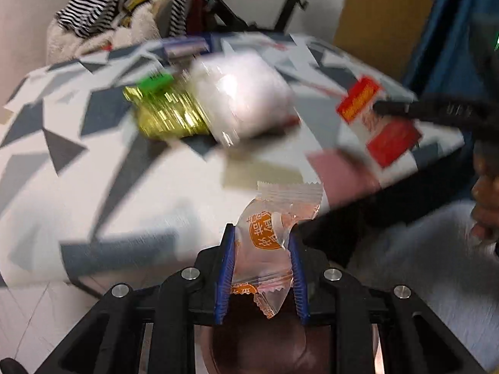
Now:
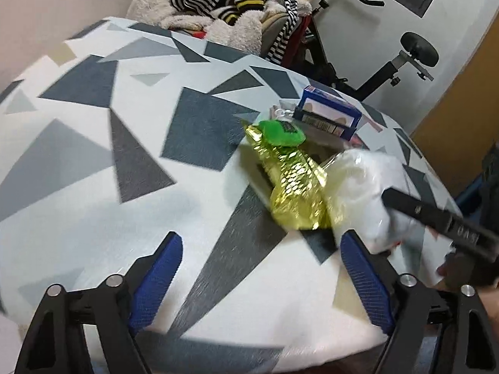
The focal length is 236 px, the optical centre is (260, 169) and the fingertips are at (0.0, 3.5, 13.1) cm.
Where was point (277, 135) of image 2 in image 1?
[148, 85]
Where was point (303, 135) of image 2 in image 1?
[170, 75]
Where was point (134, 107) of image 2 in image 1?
[59, 120]
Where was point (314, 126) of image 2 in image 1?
[178, 65]
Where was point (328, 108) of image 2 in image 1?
[183, 47]
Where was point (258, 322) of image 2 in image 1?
[151, 213]
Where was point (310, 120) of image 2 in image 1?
[173, 62]
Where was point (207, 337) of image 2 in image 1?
[115, 236]
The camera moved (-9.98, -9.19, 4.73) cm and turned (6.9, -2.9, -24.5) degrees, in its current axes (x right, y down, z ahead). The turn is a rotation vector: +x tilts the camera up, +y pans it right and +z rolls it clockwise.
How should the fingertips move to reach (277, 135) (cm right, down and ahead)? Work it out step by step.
Same point in image 1: (148, 85)
Lens distortion: too large to triangulate
Depth by eye ≈ 23.8 cm
Right of the camera = (x - centre x) · depth / focal length = (277 - 260) · 23.8 / 236 = 1.7 cm
Down from the camera = (y - centre y) · depth / focal length = (135 - 169) · 23.8 / 236 = -3.4 cm
Offset = (right, down, depth) - fingertips = (1.7, -3.4, 23.8) - (0.0, 3.5, 13.1) = (1.7, -6.9, 10.7) cm
Would the fingertips close on that exact spot? no
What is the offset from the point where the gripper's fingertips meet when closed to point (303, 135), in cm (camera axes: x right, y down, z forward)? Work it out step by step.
Same point in image 1: (170, 75)
Lens distortion: too large to triangulate
Depth by eye ≈ 25.0 cm
Right of the camera = (x - centre x) · depth / focal length = (303 - 260) · 25.0 / 236 = 4.6 cm
Down from the camera = (y - centre y) · depth / focal length = (135 - 169) · 25.0 / 236 = -3.6 cm
Offset = (right, down, depth) - fingertips = (4.6, -3.6, 25.0) - (0.0, 3.5, 13.1) = (4.6, -7.1, 11.9) cm
Would the fingertips close on that exact spot? no
